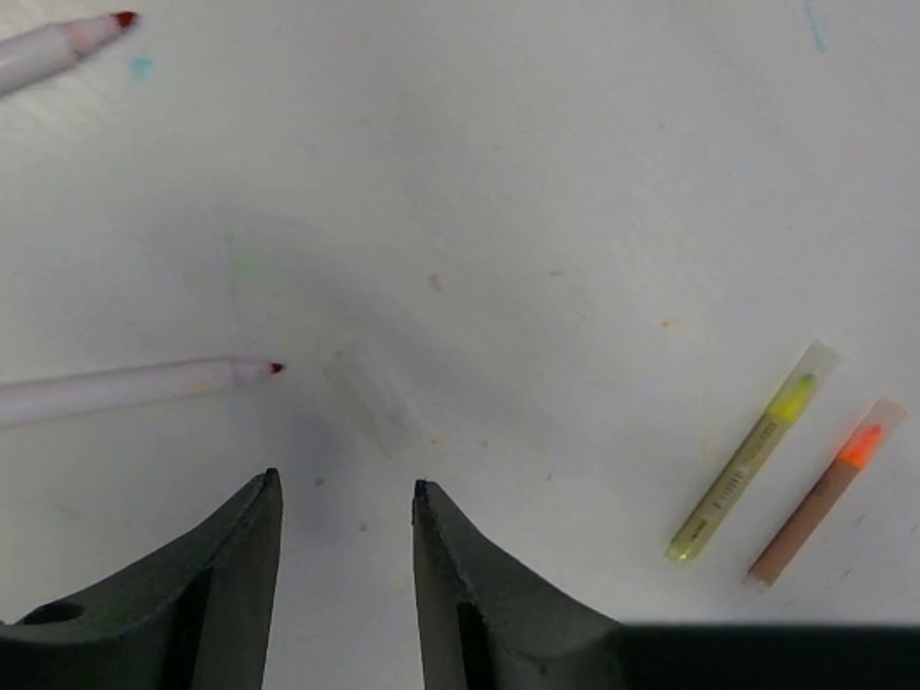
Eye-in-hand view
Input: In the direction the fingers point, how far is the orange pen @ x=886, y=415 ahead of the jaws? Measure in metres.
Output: 0.145
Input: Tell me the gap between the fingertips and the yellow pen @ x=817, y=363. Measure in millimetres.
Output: 272
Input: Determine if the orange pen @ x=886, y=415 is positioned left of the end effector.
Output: No
